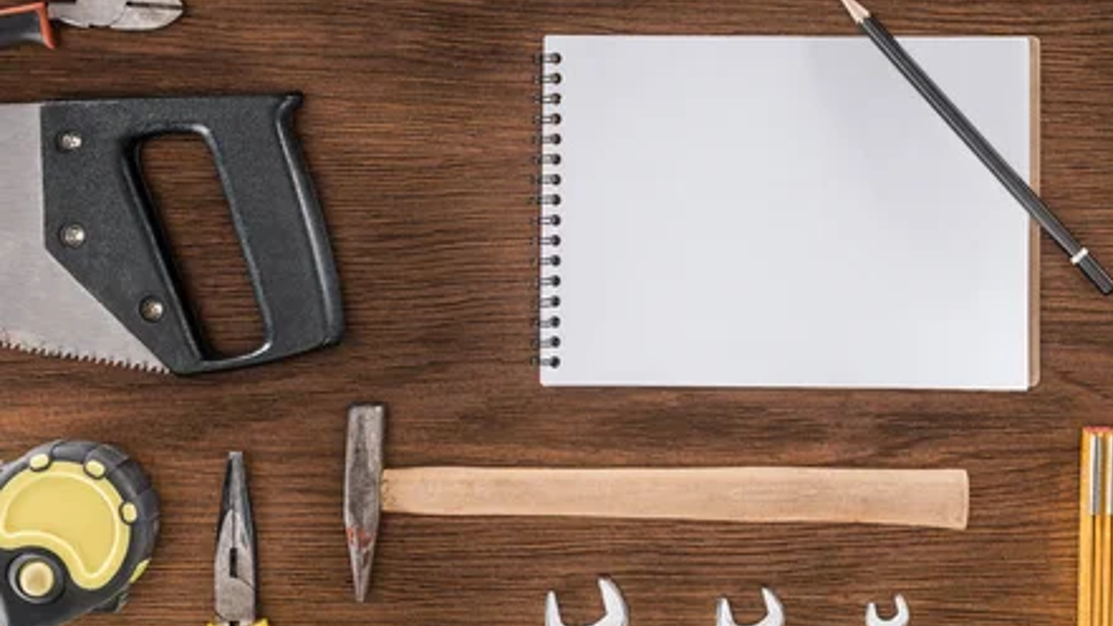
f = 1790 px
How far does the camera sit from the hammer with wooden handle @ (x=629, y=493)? Looking through the camera, the hammer with wooden handle @ (x=629, y=493) is about 76.1 centimeters away.
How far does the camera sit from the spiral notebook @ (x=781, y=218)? Looking through the camera, the spiral notebook @ (x=781, y=218) is about 76.8 centimeters away.
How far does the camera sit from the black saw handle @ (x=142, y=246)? Looking through the camera, the black saw handle @ (x=142, y=246) is about 75.0 centimeters away.
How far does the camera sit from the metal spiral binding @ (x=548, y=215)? Looking through the camera, the metal spiral binding @ (x=548, y=215) is about 76.7 centimeters away.
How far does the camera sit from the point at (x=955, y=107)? Looking through the camera, the point at (x=955, y=107) is about 76.4 centimeters away.
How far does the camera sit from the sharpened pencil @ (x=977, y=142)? Looking through the camera, the sharpened pencil @ (x=977, y=142) is about 75.5 centimeters away.
